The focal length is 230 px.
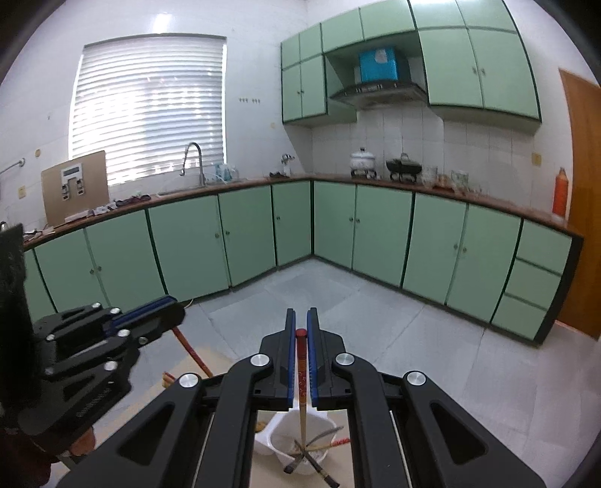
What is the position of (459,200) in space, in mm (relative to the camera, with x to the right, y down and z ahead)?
(940, -327, 1101)

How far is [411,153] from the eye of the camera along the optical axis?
1735 millimetres

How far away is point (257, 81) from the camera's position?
1.844m

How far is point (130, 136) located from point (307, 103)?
1.618 m

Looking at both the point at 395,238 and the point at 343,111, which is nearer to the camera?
the point at 395,238

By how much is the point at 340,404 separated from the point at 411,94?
1.923 m

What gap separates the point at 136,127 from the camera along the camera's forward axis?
4.253ft

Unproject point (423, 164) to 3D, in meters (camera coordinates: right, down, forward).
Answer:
(1.062, -0.790, 1.679)

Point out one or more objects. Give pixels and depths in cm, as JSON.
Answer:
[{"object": "tan table", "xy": [216, 361], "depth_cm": 47.2}]

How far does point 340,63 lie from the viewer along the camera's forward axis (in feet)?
5.418

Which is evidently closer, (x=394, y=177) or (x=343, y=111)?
(x=394, y=177)

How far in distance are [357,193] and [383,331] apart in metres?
1.011

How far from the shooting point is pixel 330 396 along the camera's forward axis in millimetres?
67

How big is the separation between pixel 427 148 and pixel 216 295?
6.930 feet

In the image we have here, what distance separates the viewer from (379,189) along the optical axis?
4.978 feet

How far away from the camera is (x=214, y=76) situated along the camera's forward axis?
61.34 inches

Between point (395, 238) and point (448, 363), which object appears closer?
point (448, 363)

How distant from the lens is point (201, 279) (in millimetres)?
1521
